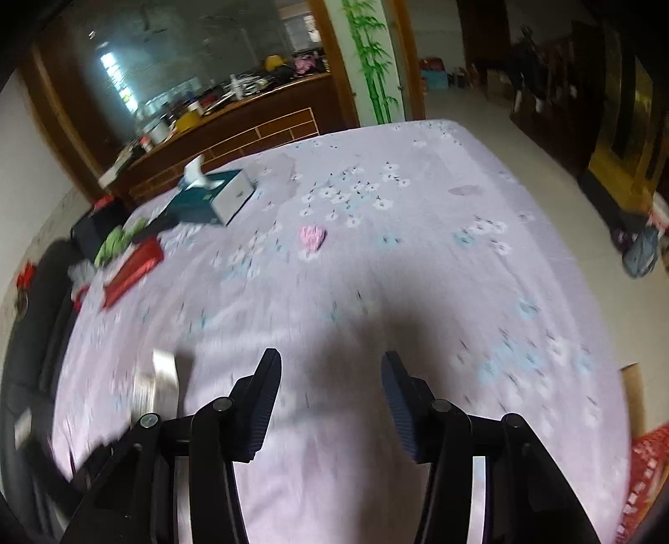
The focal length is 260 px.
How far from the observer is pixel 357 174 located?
357mm

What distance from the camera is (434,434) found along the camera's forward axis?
0.214ft

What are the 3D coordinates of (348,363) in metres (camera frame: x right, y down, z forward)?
(0.015, 0.061, 0.204)

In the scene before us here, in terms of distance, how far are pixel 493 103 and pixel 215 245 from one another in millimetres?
3741

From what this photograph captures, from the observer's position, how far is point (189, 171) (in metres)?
0.357

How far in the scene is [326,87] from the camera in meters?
0.676

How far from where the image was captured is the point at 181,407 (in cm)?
21.4

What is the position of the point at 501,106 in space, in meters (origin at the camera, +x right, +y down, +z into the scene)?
(2.155, -2.280, 2.046)

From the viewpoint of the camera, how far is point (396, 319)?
0.214 meters

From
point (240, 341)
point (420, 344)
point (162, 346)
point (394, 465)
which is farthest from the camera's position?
point (162, 346)

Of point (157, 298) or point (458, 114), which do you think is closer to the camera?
point (157, 298)

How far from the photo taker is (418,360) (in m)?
0.189

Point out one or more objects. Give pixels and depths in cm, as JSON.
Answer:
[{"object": "ball", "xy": [312, 237], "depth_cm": 29.7}]

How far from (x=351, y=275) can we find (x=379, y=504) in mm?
207

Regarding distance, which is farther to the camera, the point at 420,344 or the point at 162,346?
the point at 162,346

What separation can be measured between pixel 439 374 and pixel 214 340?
0.222m

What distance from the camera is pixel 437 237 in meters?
0.252

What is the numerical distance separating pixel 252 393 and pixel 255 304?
0.188 m
